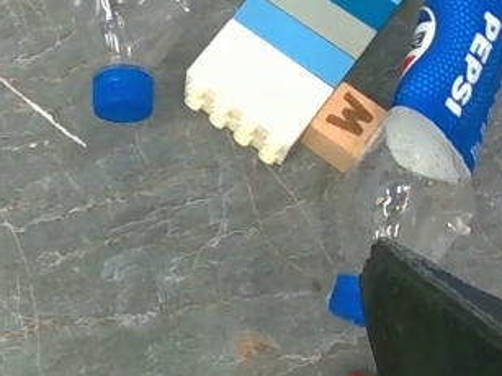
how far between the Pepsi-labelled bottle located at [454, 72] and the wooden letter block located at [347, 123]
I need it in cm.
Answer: Straight line: 5.4 cm.
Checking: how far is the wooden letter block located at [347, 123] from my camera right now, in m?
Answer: Close to 0.355 m.
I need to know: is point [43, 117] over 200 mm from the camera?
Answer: Yes
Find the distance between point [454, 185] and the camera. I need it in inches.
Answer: It's 13.4 in away.
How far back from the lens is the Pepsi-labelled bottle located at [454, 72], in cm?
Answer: The camera is 33.3 cm from the Pepsi-labelled bottle located at [454, 72].
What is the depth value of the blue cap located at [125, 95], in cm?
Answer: I'd estimate 33.0 cm.
